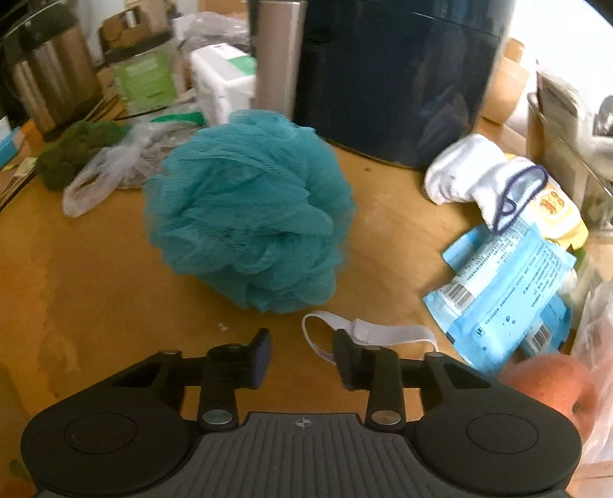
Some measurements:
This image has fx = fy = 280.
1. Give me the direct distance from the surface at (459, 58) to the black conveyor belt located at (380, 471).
black conveyor belt not found
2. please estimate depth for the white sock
~17.7 cm
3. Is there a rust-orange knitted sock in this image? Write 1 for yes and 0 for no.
0
